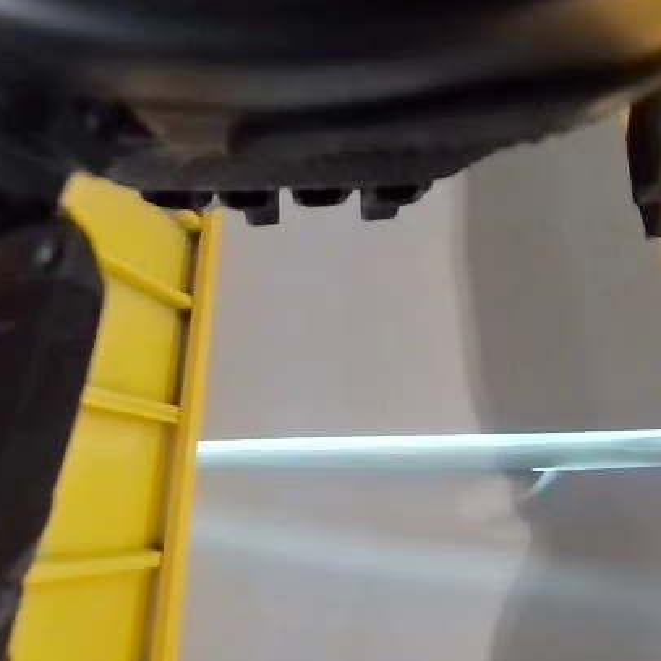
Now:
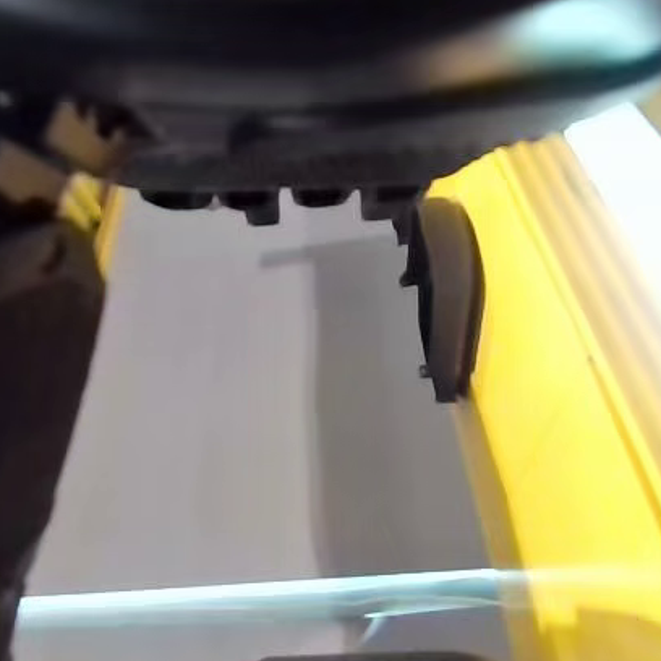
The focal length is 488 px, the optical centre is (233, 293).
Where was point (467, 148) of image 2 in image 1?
on the gripper
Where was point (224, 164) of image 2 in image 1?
on the gripper
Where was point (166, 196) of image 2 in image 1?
on the gripper
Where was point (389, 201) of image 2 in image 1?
on the gripper
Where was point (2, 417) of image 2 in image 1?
on the gripper
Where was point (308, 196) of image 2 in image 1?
on the gripper
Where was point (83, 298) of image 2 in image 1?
on the gripper
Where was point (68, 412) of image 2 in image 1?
on the gripper
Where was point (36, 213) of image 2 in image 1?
on the gripper
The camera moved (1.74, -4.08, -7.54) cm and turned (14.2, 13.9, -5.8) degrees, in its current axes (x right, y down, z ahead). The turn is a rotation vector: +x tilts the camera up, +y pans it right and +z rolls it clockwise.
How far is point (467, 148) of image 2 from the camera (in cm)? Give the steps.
Match in image 1: it moves with the camera, so can't triangulate
Estimated depth ≈ 6.5 cm
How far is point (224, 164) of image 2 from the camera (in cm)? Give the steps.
Match in image 1: it moves with the camera, so can't triangulate
Estimated depth ≈ 7.1 cm
